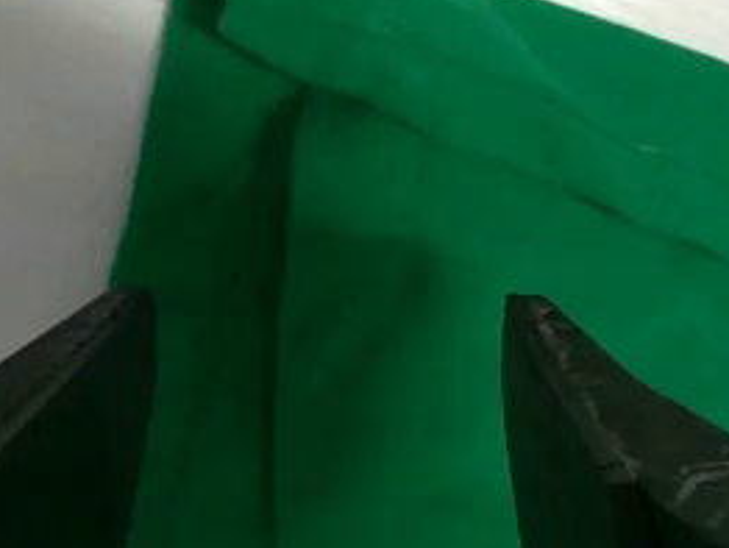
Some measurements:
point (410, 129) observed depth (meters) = 0.163
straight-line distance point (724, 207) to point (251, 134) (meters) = 0.080
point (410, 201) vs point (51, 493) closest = point (51, 493)
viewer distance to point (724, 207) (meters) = 0.181
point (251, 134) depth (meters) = 0.157
